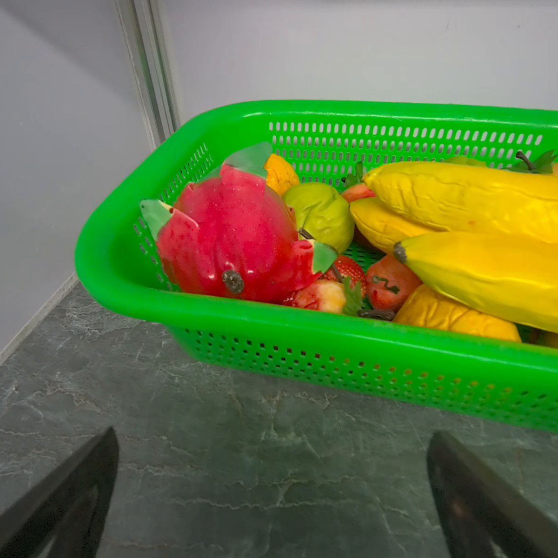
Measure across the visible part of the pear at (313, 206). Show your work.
True span ≈ 6.3 cm
Opposite edges: (289, 188), (352, 237)
Apparent span = √((352 - 289)² + (237 - 188)²) = 80 px
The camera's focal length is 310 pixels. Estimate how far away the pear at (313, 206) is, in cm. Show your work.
Distance = focal length × true span / apparent span = 310 × 6.3 / 80 = 24.4 cm
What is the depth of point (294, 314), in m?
0.13
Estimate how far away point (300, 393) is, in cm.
20.9
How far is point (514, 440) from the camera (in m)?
0.18
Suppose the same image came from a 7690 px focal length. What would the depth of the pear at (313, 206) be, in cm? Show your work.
Distance = focal length × true span / apparent span = 7690 × 6.3 / 80 = 605.6 cm
